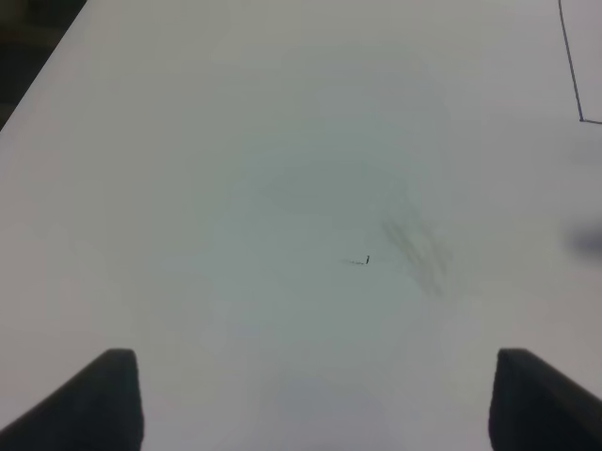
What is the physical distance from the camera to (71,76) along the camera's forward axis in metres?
0.495

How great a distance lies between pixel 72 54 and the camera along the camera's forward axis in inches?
20.14

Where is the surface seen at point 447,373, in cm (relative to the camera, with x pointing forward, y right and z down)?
(35.7, 9.1, 9.4)

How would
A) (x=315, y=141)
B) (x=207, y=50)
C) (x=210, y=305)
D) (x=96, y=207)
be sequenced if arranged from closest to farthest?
(x=210, y=305), (x=96, y=207), (x=315, y=141), (x=207, y=50)

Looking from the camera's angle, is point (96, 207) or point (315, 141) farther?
point (315, 141)

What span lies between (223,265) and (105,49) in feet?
0.828

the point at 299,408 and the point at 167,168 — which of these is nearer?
the point at 299,408

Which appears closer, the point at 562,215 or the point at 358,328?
the point at 358,328

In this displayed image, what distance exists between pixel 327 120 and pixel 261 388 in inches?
9.05

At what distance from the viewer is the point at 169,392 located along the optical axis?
345 mm

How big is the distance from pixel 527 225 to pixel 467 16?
0.801 feet

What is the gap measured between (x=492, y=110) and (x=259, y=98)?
0.198 metres

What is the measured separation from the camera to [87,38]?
0.524 m

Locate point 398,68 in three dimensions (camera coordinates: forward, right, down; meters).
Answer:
(0.515, 0.088, -0.138)

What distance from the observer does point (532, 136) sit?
1.547ft

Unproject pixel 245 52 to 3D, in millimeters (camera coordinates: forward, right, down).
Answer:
(521, -49, -155)

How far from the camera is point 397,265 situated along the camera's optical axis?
39.9cm

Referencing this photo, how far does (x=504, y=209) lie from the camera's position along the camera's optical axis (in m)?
0.429

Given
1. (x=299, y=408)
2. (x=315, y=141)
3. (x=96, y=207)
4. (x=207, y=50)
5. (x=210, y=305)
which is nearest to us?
(x=299, y=408)

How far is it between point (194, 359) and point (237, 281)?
0.060m

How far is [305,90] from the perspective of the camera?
495mm

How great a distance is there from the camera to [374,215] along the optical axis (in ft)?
1.387

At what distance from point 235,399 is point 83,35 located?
0.368m
